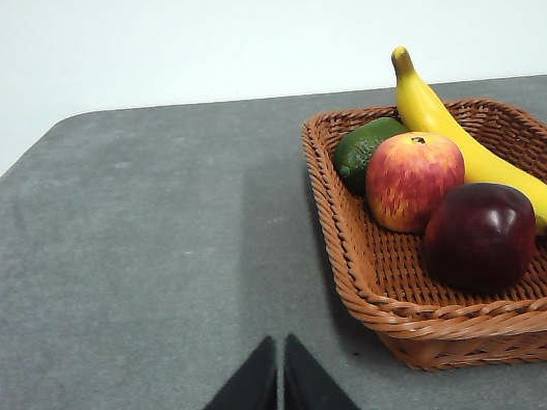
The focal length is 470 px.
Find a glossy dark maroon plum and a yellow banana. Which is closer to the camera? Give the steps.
Glossy dark maroon plum: pixel (479, 243), depth ≈ 26.5 cm
Yellow banana: pixel (424, 113), depth ≈ 39.3 cm
Compare the depths: 26.5 < 39.3
Closer: glossy dark maroon plum
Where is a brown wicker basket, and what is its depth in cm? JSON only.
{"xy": [435, 326], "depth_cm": 20.7}
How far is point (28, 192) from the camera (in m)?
0.480
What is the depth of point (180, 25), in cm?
64.3
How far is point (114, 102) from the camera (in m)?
0.692
